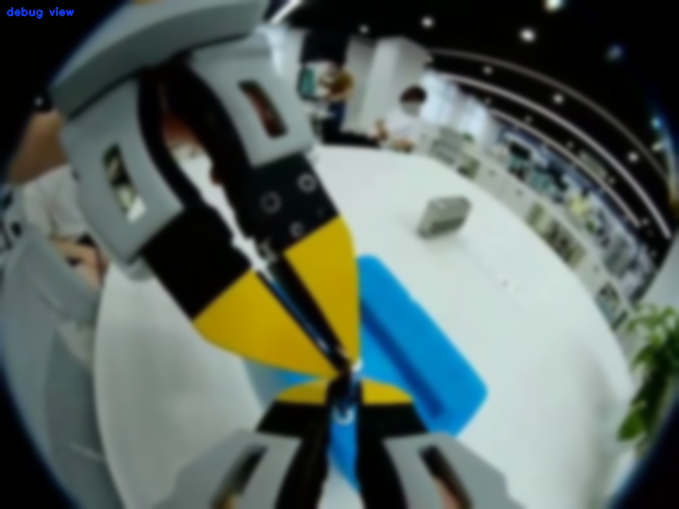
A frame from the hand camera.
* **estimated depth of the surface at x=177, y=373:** 5.7 inches
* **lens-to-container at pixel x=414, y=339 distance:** 7.6 inches
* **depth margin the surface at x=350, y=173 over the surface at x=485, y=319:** 10.3 inches
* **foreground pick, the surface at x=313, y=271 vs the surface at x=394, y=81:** the surface at x=313, y=271
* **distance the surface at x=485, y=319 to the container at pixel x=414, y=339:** 5.9 inches
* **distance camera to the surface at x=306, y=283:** 2.6 inches
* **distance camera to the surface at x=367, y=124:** 120.6 inches
